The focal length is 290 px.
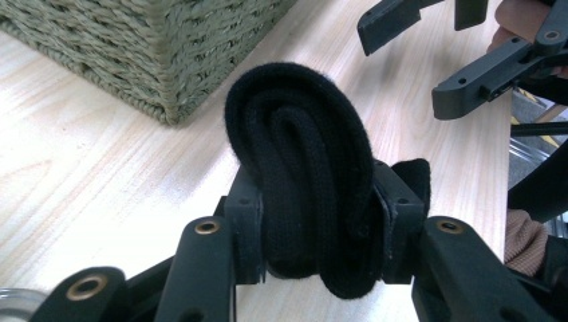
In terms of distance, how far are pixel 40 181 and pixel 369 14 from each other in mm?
196

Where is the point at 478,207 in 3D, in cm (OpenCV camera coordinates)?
(12.4, 3.0, 18.2)

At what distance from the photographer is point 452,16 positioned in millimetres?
290

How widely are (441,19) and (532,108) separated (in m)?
1.446

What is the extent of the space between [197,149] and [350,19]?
0.178 m

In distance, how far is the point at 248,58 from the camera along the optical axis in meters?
0.197

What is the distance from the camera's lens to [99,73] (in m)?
0.149

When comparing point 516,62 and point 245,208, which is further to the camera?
point 516,62

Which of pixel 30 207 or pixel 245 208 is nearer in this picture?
pixel 245 208

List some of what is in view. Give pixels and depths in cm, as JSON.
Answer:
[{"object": "pale wooden bench", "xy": [101, 167], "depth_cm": 14.1}]

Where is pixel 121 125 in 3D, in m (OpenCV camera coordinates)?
(-0.086, -0.019, 0.154)

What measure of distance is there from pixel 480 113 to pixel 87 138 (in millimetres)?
269

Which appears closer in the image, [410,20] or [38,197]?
[38,197]

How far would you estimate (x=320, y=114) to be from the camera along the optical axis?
69 mm

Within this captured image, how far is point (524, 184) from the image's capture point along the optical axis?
36.3 cm

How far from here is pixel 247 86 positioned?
2.71 inches

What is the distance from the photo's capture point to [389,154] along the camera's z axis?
0.610 ft

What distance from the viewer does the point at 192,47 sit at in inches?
5.24
